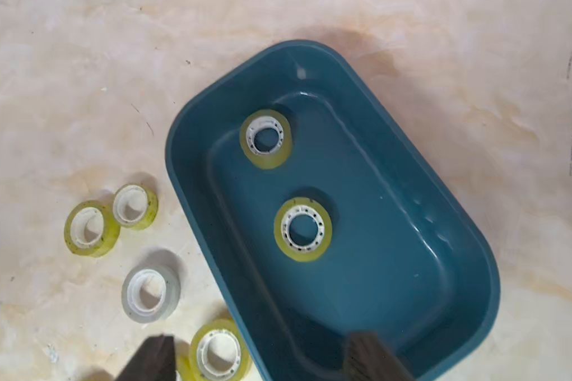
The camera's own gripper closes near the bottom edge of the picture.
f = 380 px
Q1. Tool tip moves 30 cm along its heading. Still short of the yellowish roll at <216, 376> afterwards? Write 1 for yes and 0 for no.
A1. 0

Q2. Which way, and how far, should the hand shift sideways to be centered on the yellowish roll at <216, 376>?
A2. Roughly 3.0 cm to the left.

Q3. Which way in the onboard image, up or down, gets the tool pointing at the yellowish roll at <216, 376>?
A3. Head down to aim at the yellowish roll at <216, 376>.

